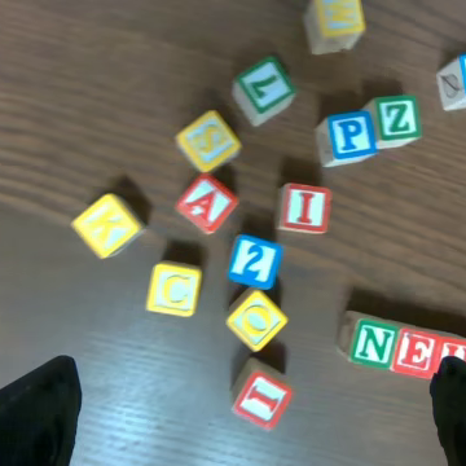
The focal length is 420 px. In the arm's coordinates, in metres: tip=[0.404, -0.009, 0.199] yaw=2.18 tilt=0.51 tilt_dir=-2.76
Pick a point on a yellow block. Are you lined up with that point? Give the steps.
Yellow block: at (108, 225)
Going straight down, the gripper lands at: (214, 291)
Offset right in the picture ≈ -0.067 m
Offset up in the picture ≈ 0.043 m
Picture right, in the arm's axes = (cos(yaw), sin(yaw)) = (cos(2.18), sin(2.18)) = (-0.572, 0.820)
Picture up, in the arm's axes = (-sin(yaw), cos(yaw)) = (-0.820, -0.572)
Move = offset right · picture right + offset up · picture up = -0.067 · (-0.572, 0.820) + 0.043 · (-0.820, -0.572) = (0.003, -0.080) m
Target = tip + move = (0.404, -0.009) + (0.003, -0.080) = (0.407, -0.089) m
Length of the move = √(0.003² + (-0.080)²) = 0.080 m
Lined up (within 0.02 m)? 0.080 ≥ 0.02, so no
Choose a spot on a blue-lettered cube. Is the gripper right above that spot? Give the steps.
Blue-lettered cube: at (346, 135)
Going straight down, the gripper lands at: (214, 291)
Offset right in the picture ≈ 0.084 m
Offset up in the picture ≈ 0.107 m
Picture right, in the arm's axes = (cos(yaw), sin(yaw)) = (cos(2.18), sin(2.18)) = (-0.572, 0.820)
Picture up, in the arm's axes = (-sin(yaw), cos(yaw)) = (-0.820, -0.572)
Move = offset right · picture right + offset up · picture up = 0.084 · (-0.572, 0.820) + 0.107 · (-0.820, -0.572) = (-0.136, 0.008) m
Target = tip + move = (0.404, -0.009) + (-0.136, 0.008) = (0.268, -0.001) m
Length of the move = √((-0.136)² + 0.008²) = 0.136 m
Lined up (within 0.02 m)? 0.136 ≥ 0.02, so no
